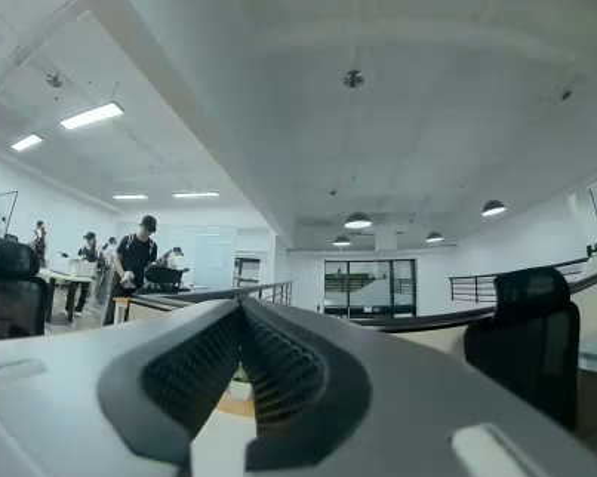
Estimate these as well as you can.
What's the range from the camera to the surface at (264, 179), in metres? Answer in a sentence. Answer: I'd estimate 2.78 m.
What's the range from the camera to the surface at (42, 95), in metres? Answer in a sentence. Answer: I'd estimate 1.64 m.
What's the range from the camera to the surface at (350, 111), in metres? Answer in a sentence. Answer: I'd estimate 3.03 m.
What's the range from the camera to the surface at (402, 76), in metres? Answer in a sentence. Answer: I'd estimate 2.38 m.
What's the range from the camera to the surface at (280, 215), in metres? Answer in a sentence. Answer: I'd estimate 4.25 m.
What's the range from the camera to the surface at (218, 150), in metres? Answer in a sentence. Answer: I'd estimate 1.67 m.
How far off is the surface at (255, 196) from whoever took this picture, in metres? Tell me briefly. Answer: 2.80 m, roughly.
